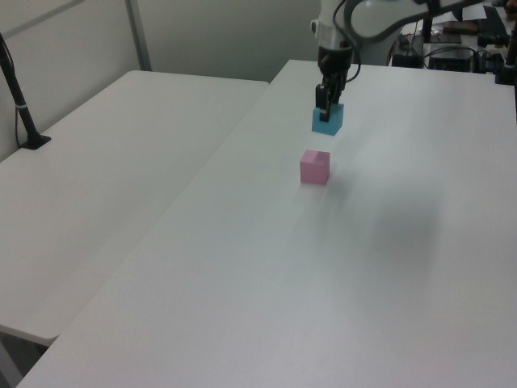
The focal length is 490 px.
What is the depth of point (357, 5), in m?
0.899
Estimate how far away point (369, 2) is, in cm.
88.7
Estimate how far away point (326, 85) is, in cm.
110.0
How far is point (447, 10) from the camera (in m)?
0.861
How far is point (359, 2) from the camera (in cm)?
89.7
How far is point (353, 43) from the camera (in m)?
1.054
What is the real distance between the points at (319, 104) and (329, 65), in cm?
9.3
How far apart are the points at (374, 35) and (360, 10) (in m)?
0.054
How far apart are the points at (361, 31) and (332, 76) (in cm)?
18.9
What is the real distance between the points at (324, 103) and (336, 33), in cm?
16.2
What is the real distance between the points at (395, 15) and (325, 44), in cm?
19.6
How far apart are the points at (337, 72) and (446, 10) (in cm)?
28.0
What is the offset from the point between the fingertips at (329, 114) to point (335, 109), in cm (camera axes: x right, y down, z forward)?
1.8, -1.4, 1.6
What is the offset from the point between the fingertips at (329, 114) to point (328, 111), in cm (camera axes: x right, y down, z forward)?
-0.8, 0.1, -4.2
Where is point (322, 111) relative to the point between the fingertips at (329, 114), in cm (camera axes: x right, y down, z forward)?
-2.1, 0.1, -4.3
